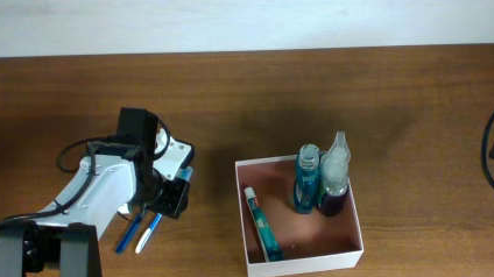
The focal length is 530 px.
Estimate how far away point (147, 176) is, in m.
0.72
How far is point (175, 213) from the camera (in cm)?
85.4
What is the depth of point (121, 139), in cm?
76.0
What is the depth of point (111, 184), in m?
0.62
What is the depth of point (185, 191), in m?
0.86
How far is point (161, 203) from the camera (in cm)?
85.6
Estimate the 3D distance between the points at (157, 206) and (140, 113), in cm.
16.5
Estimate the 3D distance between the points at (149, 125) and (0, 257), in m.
0.34
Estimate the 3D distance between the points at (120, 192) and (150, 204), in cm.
19.5
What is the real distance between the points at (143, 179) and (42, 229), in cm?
21.7
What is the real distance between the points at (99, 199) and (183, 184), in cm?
28.6
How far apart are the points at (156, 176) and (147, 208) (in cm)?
7.6
